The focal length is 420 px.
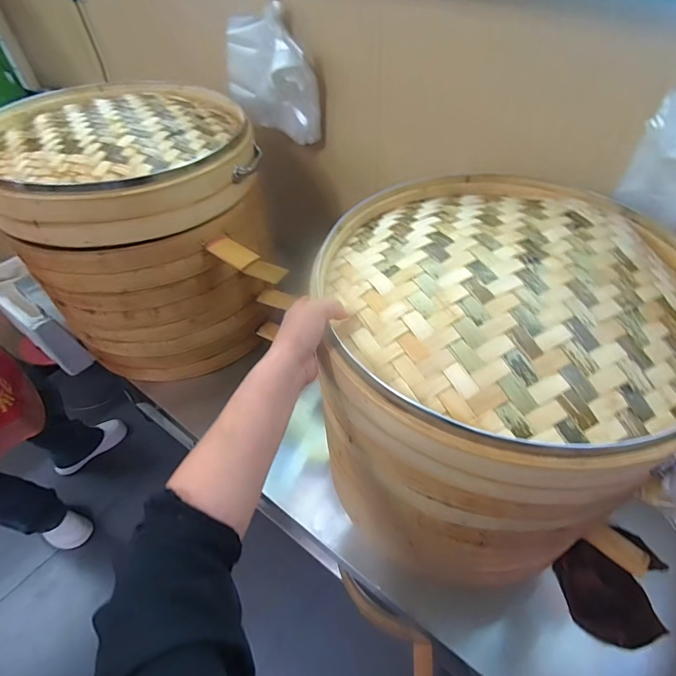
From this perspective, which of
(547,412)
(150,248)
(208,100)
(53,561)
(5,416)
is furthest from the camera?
(53,561)

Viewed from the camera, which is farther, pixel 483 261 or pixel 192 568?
pixel 483 261

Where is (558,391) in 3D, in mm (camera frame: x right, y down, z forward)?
(223, 55, 409)

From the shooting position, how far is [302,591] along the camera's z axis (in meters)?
1.292

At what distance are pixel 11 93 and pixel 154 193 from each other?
1.528 meters

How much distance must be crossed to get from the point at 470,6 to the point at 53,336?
5.367 ft

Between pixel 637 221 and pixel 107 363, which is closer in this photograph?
pixel 637 221

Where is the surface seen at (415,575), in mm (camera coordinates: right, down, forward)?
(139, 420, 721)

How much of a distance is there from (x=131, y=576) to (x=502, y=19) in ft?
2.694

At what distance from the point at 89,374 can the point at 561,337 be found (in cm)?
184.9

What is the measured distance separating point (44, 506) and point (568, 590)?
5.304 ft

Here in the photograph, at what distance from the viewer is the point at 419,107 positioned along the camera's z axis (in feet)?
2.658

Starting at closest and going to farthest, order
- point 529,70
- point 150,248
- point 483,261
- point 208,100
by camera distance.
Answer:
point 483,261 < point 529,70 < point 150,248 < point 208,100

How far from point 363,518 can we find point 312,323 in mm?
414

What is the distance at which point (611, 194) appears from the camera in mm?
644

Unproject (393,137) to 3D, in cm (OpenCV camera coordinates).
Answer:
(11.8, -41.3, 88.0)

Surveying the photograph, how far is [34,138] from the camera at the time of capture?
0.830 m

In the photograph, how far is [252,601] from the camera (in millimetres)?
1213

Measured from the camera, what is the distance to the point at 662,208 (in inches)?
23.16

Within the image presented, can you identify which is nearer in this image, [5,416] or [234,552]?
[234,552]

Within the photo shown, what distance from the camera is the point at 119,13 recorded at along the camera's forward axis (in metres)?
1.284

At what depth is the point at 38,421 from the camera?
1225 mm

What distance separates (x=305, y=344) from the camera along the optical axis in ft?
1.437
